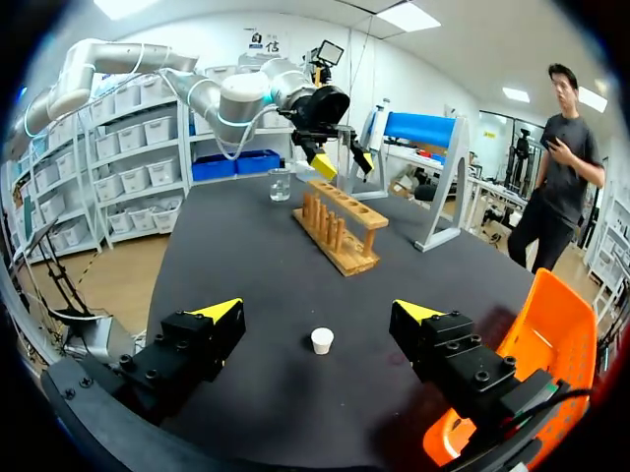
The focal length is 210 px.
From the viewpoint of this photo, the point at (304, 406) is 13.8 cm away.
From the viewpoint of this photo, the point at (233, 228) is 43.0 cm away.
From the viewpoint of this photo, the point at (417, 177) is 319.5 cm away.
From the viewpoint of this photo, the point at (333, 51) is 136.7 cm away.
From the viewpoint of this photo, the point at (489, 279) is 28.3 cm away.
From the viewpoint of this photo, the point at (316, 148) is 30.3 cm away.
